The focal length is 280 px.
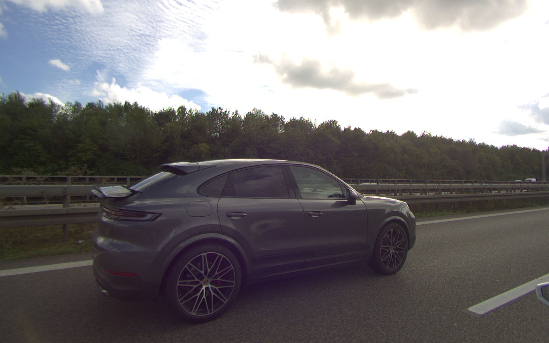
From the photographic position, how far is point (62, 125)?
52.0 meters

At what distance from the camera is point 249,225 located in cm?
306

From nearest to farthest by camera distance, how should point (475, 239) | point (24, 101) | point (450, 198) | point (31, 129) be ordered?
point (475, 239), point (450, 198), point (31, 129), point (24, 101)

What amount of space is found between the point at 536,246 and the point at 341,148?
68518mm

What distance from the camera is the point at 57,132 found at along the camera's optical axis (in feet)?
168

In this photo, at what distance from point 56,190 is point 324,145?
202 feet

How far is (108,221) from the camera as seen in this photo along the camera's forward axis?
2299mm

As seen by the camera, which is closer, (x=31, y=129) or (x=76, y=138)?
(x=31, y=129)

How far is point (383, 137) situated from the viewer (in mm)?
77454

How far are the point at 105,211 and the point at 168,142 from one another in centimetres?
6046

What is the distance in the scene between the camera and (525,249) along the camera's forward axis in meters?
5.73

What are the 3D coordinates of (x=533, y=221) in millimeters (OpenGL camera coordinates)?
(8574, -1546, -9386)

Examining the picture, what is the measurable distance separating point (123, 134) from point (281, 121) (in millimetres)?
39733

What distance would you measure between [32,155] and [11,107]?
48.9ft

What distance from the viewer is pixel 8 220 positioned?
6.84 ft

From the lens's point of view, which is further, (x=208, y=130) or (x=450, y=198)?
(x=208, y=130)

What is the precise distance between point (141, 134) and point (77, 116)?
1479 cm

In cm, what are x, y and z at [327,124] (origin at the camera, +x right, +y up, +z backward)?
(1432, 1317, -7857)

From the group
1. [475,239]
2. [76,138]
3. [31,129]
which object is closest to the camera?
[475,239]

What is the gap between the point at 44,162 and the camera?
49905mm

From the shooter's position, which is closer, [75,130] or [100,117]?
[75,130]

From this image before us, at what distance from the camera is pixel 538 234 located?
7.35 metres

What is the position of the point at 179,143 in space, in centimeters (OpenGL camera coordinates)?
(-2109, 620, -6098)
